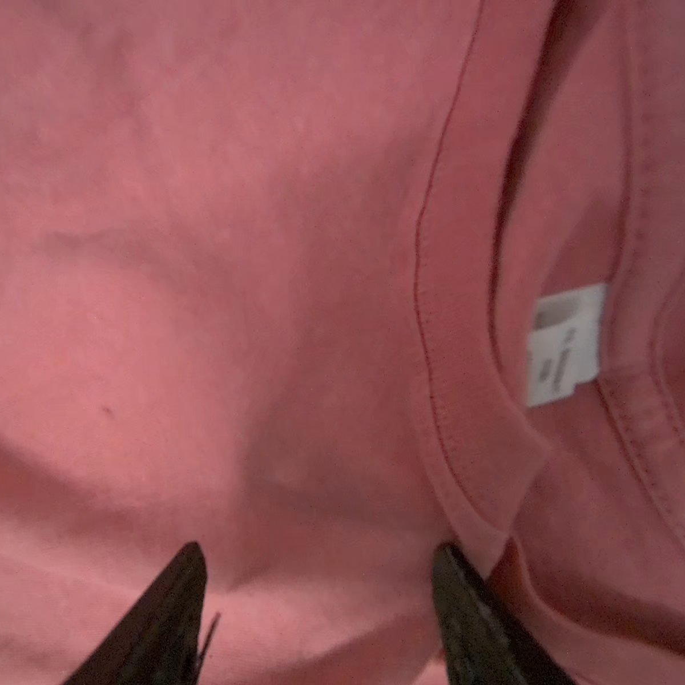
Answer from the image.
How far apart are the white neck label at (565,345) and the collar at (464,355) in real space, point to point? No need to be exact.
2 centimeters.
